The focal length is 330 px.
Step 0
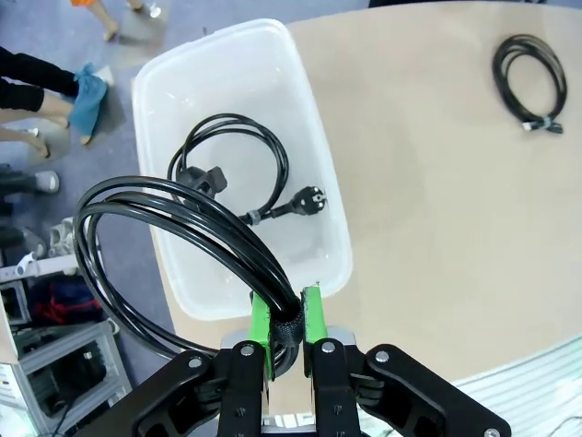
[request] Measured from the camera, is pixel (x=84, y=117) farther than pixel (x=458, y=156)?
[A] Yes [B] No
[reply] A
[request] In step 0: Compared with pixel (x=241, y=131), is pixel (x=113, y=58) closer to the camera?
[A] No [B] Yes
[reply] A
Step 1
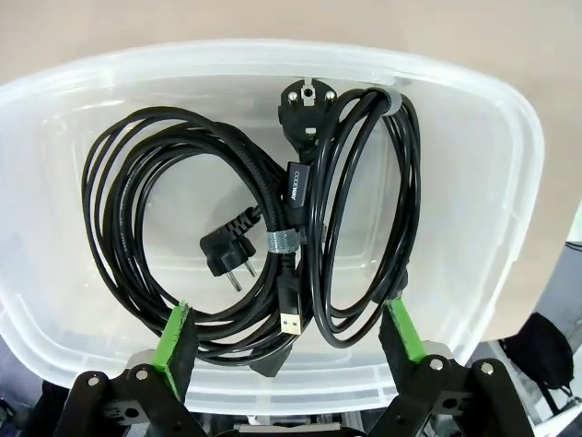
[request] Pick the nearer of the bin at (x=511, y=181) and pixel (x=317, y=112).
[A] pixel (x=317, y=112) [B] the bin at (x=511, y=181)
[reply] B
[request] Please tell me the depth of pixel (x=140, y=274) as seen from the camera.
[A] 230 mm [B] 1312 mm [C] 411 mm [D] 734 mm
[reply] A
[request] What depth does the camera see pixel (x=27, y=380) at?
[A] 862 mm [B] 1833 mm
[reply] B
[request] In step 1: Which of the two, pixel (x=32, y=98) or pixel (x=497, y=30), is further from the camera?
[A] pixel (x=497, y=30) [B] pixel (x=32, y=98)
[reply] A
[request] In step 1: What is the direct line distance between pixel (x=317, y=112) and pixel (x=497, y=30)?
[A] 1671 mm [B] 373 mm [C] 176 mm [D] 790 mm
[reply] C
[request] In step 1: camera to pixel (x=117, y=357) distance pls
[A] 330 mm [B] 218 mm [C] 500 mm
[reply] B
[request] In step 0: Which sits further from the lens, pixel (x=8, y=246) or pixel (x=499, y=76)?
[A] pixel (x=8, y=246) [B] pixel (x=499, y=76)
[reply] A
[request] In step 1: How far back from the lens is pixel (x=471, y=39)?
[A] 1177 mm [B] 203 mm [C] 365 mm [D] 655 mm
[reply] B
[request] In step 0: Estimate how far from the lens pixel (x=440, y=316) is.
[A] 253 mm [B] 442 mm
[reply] B
